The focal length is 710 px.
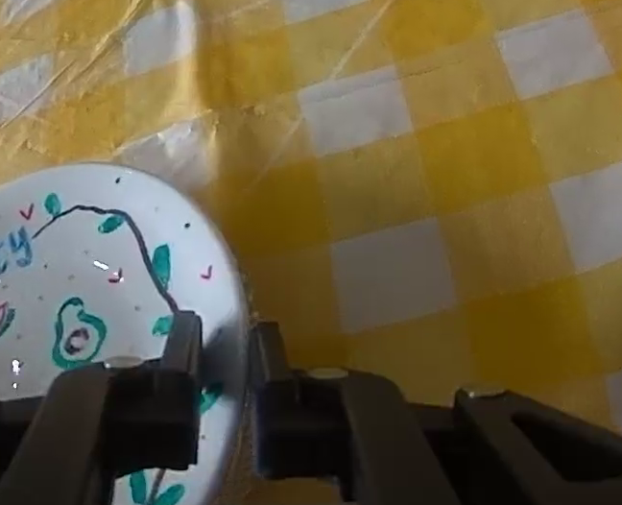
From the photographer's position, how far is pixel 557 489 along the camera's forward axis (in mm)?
68

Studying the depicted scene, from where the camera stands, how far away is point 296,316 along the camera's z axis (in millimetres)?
201

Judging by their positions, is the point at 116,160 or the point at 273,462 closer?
the point at 273,462

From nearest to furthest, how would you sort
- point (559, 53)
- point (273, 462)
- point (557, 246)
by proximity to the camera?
point (273, 462)
point (557, 246)
point (559, 53)

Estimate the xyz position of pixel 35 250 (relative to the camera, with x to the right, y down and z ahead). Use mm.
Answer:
(-79, 0, 197)

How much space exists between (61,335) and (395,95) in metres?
0.122

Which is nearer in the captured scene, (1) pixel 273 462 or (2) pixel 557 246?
(1) pixel 273 462

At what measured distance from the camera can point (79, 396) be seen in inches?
3.48

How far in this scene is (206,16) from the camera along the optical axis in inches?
10.06

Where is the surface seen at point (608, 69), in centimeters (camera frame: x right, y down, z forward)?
(9.1, -5.3, 20.1)

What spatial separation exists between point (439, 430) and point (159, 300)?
4.15 inches

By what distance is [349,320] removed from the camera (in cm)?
19.6

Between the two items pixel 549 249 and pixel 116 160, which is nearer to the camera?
pixel 549 249

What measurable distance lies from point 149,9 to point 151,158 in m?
0.073

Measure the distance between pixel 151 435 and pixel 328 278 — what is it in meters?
0.113

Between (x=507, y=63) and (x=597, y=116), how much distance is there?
34mm

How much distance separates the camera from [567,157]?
0.638 ft

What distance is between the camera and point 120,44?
265 millimetres

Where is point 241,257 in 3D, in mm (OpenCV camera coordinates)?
(-20, 2, 213)

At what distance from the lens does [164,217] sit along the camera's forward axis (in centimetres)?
18.0

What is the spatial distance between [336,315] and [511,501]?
128 mm

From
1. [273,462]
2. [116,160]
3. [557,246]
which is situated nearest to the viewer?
[273,462]

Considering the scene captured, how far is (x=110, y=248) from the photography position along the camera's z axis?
0.621ft
